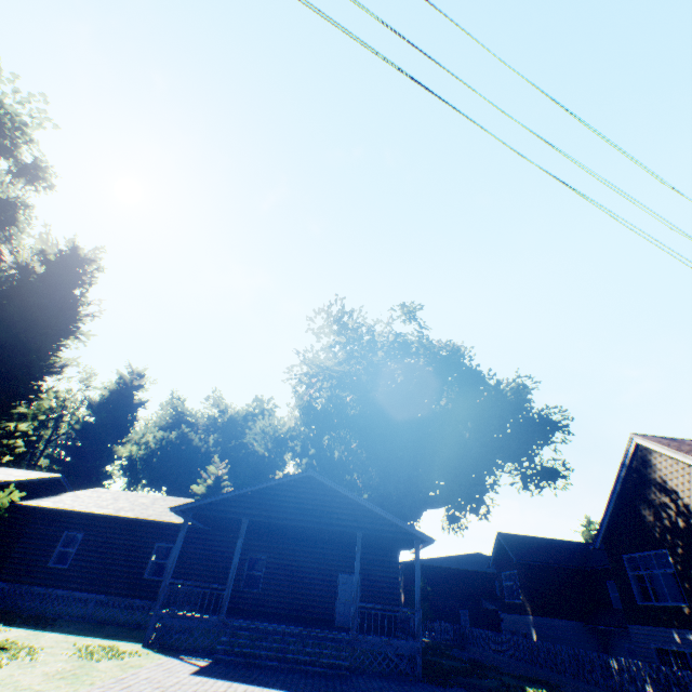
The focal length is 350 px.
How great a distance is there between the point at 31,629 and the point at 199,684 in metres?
9.61

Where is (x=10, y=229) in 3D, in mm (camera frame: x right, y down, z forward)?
(-33203, -11495, 34219)

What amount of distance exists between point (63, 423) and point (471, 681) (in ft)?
169

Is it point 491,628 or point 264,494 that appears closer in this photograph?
point 264,494

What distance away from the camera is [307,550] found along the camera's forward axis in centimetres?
1878

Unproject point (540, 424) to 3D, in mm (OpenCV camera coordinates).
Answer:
(18336, 7406, 32688)

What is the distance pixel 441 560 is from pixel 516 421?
2523 centimetres

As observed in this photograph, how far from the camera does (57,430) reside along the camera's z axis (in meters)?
42.8

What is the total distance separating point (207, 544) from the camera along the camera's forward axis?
18719mm

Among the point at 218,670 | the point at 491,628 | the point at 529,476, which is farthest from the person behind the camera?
the point at 491,628

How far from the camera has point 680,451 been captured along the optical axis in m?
15.1

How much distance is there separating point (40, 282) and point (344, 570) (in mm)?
19215

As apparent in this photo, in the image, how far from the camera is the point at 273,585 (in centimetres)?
1781

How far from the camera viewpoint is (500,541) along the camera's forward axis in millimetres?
30688

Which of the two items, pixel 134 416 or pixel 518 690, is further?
pixel 134 416

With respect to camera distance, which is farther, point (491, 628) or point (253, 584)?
point (491, 628)

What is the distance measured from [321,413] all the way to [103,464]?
2858 cm

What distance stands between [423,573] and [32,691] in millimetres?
48108

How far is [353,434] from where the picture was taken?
3125 centimetres

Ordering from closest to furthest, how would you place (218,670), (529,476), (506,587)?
(218,670)
(506,587)
(529,476)

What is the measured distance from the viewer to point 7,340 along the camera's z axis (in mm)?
11547

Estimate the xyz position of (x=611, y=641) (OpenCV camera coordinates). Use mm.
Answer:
(18377, 20472, 23953)

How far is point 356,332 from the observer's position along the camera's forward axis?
112ft
